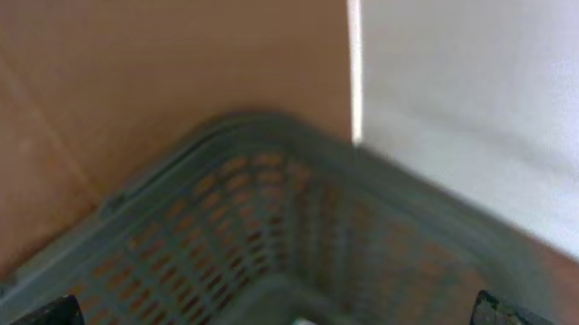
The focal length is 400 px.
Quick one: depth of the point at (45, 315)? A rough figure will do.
8 centimetres
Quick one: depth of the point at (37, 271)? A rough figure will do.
30 centimetres
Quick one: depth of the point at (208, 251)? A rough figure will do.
43 centimetres
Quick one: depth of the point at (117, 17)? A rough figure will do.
33 centimetres
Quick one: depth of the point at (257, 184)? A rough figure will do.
43 centimetres
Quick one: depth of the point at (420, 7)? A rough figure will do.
50 centimetres
